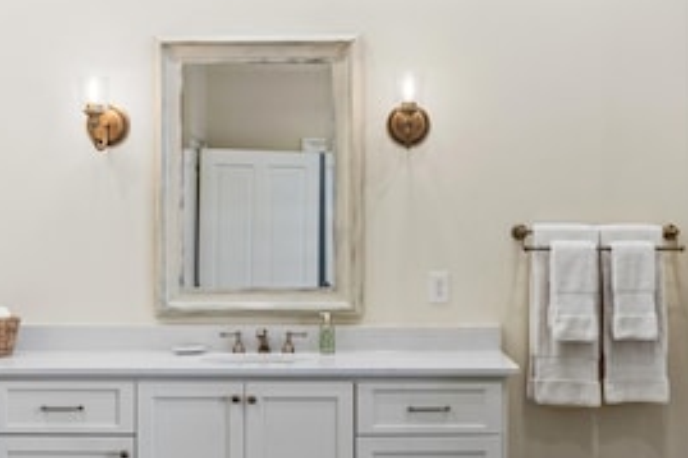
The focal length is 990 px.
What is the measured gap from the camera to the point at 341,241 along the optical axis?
3.67 metres

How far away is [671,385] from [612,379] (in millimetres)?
284

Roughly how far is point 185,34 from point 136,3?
0.22 meters

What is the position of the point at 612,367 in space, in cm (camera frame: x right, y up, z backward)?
(97, -50, -351)

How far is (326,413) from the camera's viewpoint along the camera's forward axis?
10.3 feet

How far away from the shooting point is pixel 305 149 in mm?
3697

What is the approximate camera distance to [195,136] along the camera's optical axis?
3734 mm

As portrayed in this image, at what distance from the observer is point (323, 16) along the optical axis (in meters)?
3.76

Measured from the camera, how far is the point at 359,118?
3.70 m

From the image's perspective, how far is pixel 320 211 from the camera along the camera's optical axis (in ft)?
12.1

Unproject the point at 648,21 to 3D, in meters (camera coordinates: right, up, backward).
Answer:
(1.14, 0.77, -3.74)

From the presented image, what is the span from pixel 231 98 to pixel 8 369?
49.8 inches

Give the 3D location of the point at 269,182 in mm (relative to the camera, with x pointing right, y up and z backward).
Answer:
(-272, 164, -3700)

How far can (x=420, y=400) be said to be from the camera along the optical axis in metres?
3.16

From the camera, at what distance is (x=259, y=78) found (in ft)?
12.3

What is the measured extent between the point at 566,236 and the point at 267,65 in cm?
127

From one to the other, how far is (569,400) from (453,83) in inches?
49.0

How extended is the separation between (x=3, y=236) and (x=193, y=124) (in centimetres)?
83
